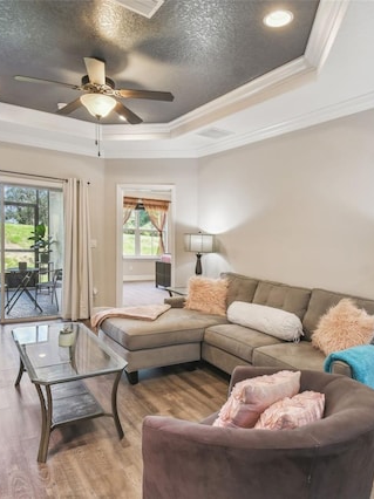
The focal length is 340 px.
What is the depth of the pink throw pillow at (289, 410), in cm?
131.9
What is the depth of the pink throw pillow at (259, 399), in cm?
139.6
